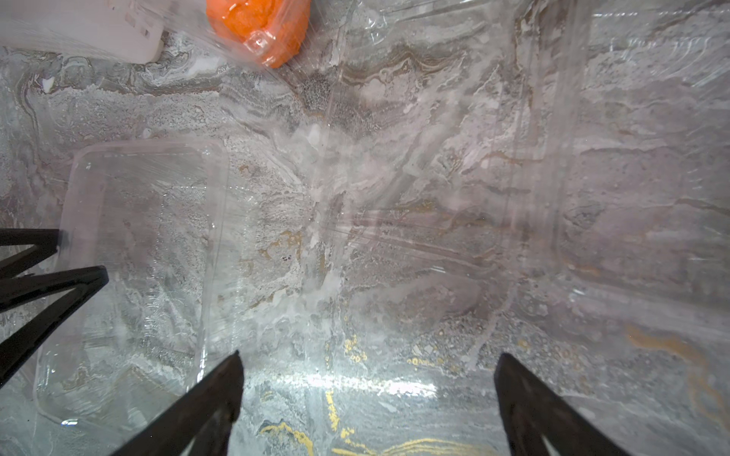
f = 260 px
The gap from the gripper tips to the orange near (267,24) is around 193 millimeters.
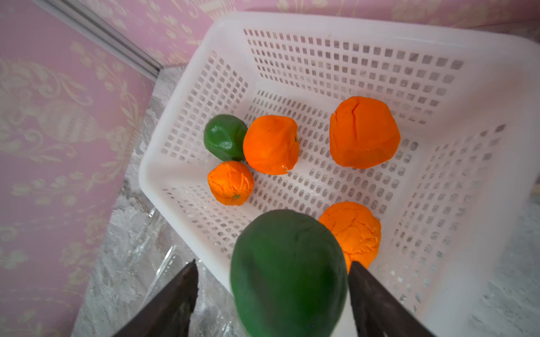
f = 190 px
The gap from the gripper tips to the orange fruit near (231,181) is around 175 millimeters.
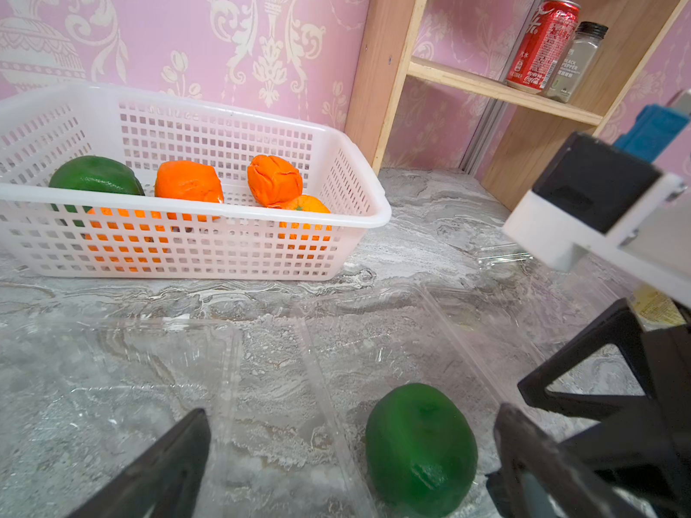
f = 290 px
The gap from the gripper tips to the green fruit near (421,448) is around 100 millimeters.
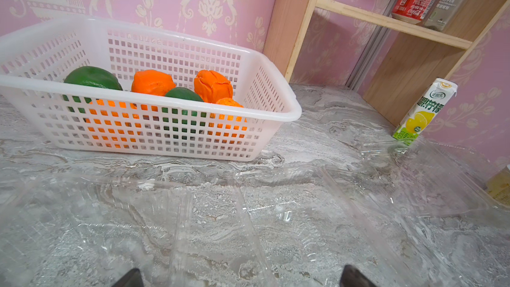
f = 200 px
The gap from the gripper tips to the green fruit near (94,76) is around 308 millimeters.
